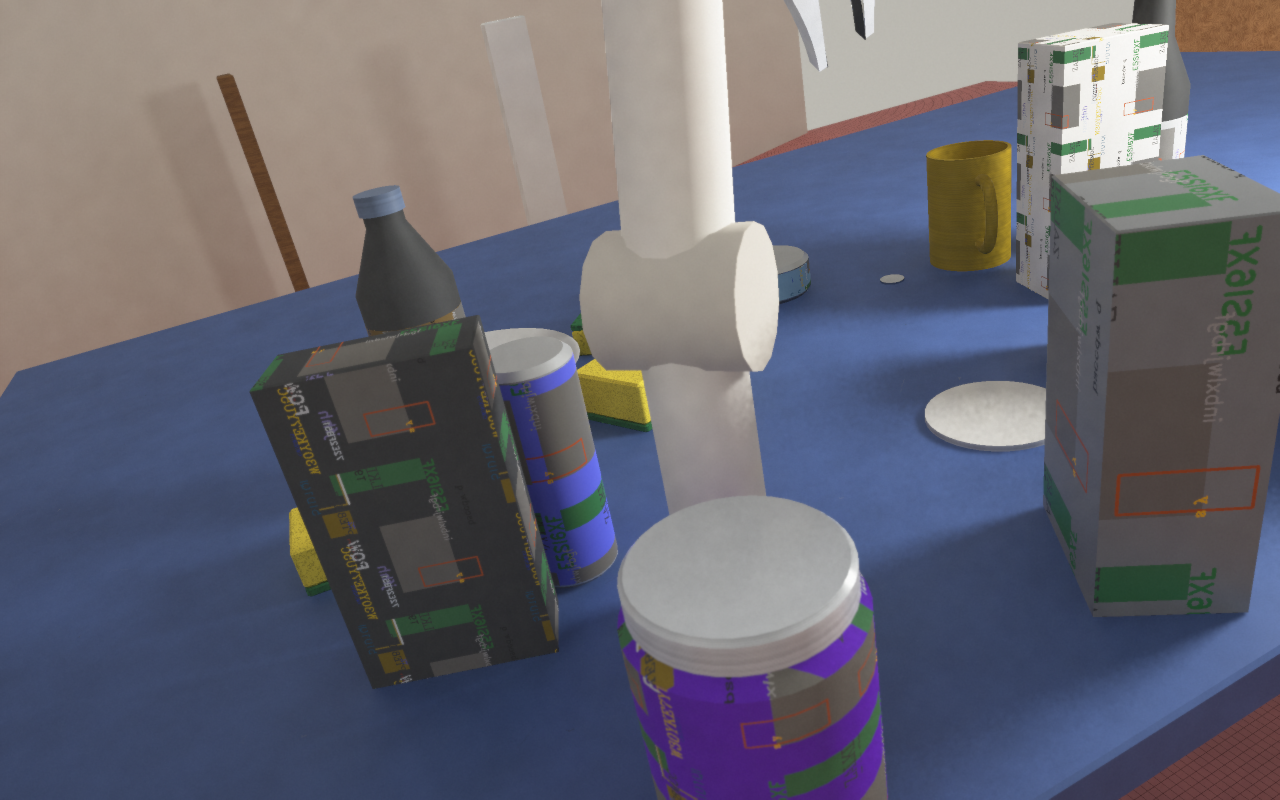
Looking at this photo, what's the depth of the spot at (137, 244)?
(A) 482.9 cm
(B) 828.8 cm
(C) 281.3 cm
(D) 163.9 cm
(C) 281.3 cm
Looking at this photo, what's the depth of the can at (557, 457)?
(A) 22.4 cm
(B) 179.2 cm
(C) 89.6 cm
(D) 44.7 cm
(D) 44.7 cm
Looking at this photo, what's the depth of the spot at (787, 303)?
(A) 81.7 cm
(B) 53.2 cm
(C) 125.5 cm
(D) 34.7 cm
(A) 81.7 cm
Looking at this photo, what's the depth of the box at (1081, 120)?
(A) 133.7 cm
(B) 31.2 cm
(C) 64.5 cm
(C) 64.5 cm
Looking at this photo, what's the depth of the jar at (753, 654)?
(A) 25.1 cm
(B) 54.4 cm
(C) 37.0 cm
(A) 25.1 cm
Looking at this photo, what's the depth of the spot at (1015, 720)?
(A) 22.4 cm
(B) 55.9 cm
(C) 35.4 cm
(C) 35.4 cm
